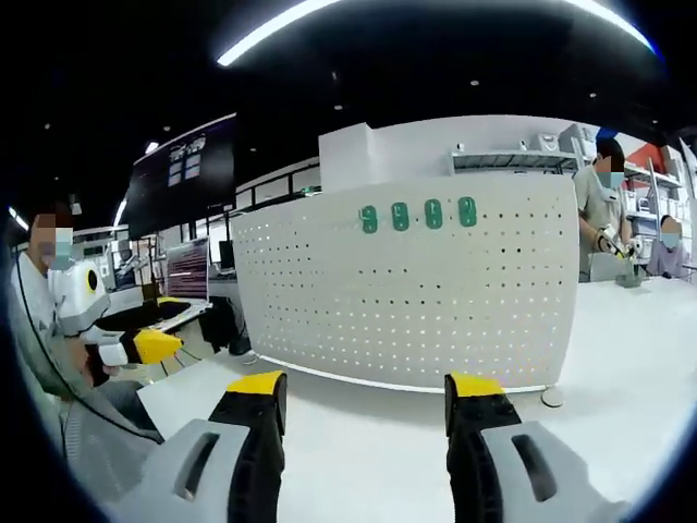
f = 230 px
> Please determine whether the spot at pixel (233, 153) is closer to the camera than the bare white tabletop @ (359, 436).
no
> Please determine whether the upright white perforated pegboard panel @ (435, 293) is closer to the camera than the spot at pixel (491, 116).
yes
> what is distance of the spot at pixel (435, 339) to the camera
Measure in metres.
Close to 0.353 metres.
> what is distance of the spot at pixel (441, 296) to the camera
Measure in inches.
It's about 13.4 inches away.
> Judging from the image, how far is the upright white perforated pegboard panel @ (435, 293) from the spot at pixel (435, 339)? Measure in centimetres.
The distance is about 7.9 centimetres.
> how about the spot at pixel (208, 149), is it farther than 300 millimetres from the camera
yes
